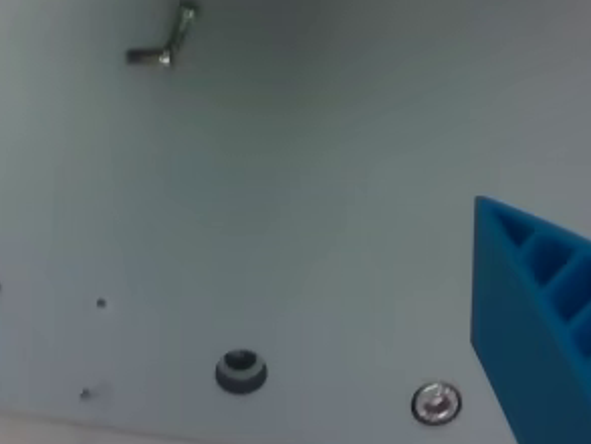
How much distance separates the camera from point [7, 101]?
0.379 m, roughly.
Give the depth of point [410, 273] relative to the camera.
Point [410, 273] sits about 0.414 m away.
What's the depth to point [285, 47]?
It's roughly 0.378 m from the lens.
Work out how far point [585, 97] is from the camera's viewpoint.
0.393 m from the camera.
I want to know how far point [279, 152] is from point [329, 366].
roughly 0.082 m
